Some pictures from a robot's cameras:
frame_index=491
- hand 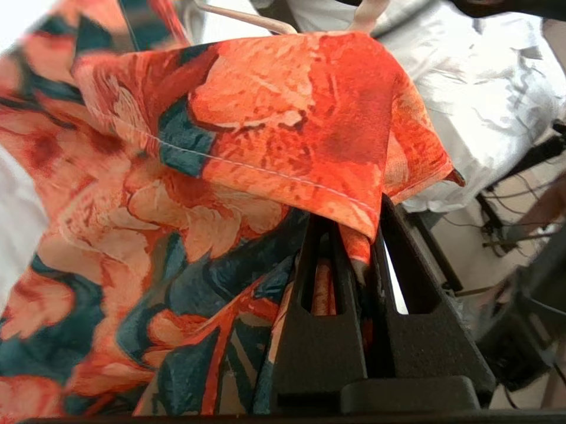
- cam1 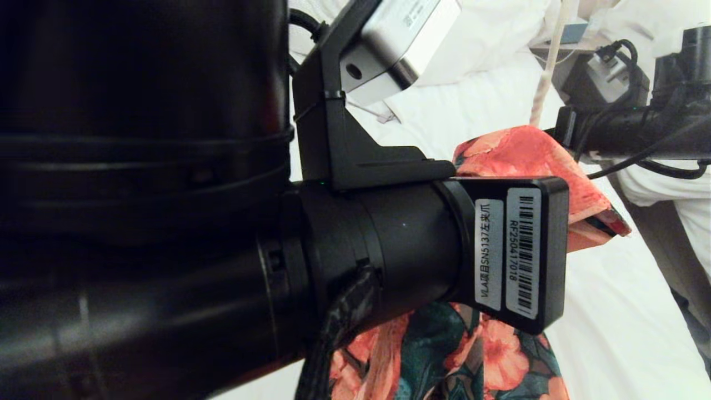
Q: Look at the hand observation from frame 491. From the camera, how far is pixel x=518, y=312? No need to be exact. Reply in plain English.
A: Roughly 367 mm.
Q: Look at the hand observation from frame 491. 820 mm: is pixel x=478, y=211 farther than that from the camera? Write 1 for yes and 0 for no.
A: 1
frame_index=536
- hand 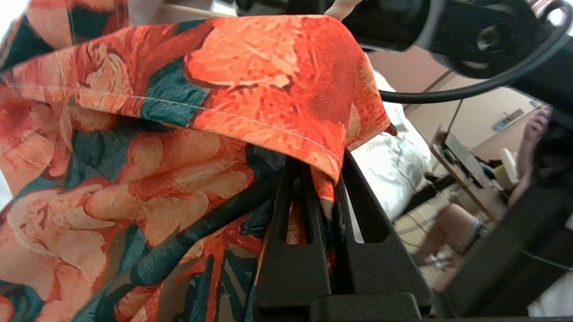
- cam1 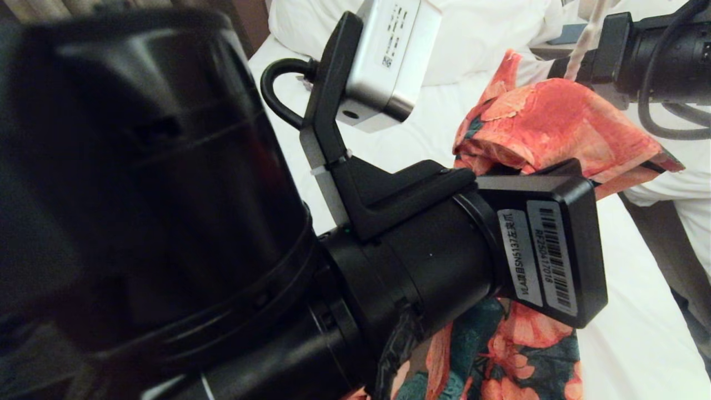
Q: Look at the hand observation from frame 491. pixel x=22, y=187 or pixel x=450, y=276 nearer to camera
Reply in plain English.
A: pixel x=22, y=187
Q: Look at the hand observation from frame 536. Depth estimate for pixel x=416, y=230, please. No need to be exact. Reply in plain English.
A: It's 1706 mm away.
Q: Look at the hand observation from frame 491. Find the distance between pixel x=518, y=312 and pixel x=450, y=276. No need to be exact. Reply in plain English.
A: Close to 1133 mm.
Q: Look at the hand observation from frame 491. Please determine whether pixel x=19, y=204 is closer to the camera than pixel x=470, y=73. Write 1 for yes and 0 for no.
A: 1
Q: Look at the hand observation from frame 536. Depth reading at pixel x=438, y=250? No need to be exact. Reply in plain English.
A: Depth: 1544 mm.
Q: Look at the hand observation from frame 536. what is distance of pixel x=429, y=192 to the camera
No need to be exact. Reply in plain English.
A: Its depth is about 1263 mm.
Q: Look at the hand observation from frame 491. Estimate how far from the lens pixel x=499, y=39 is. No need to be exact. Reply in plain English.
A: Depth: 1090 mm.
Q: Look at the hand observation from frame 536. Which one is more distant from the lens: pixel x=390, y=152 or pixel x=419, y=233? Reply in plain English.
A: Looks like pixel x=419, y=233.
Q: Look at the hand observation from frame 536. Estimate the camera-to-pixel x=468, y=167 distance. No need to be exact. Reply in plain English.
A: Around 1253 mm.
